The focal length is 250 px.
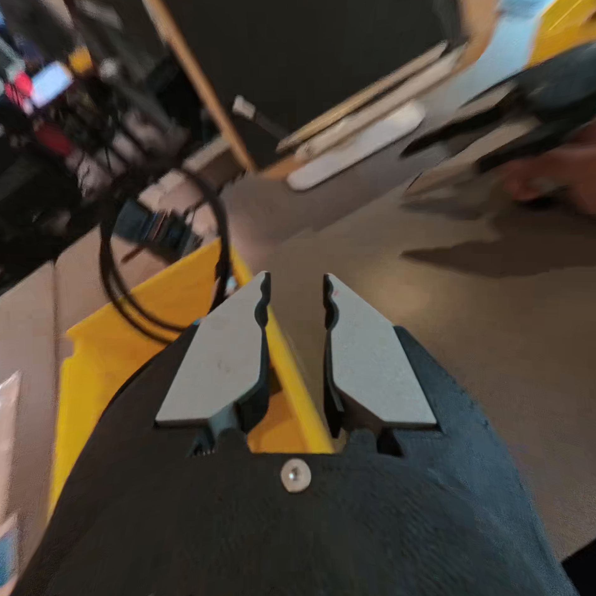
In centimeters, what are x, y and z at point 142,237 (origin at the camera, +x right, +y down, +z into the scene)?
(-24.7, -9.6, 40.2)

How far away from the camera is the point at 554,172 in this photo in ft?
0.707

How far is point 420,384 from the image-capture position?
0.072m

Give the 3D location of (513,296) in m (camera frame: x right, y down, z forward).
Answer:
(0.209, -0.002, 0.246)

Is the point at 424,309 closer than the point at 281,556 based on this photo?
No

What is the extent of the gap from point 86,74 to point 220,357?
2.093 metres

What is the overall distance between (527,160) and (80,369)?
47.6 cm

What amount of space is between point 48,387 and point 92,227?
2212 millimetres

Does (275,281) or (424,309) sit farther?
(275,281)

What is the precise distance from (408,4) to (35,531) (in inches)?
28.90

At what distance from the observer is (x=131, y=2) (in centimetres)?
112.8

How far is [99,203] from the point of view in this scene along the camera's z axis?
2.226 m

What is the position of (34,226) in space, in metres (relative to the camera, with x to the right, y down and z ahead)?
(-1.728, -0.467, 1.660)

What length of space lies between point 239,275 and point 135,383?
182 mm

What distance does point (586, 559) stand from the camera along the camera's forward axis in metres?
0.170

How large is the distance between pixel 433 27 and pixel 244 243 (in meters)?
0.337

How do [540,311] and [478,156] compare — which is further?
[540,311]

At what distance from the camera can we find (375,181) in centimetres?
36.5

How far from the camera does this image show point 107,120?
234.2cm

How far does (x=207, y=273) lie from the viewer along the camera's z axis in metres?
0.287

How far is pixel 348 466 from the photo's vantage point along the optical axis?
5.1cm

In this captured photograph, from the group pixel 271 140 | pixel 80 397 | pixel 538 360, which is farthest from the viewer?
pixel 271 140

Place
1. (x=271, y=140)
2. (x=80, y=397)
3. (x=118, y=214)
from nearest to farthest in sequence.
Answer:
(x=80, y=397), (x=271, y=140), (x=118, y=214)
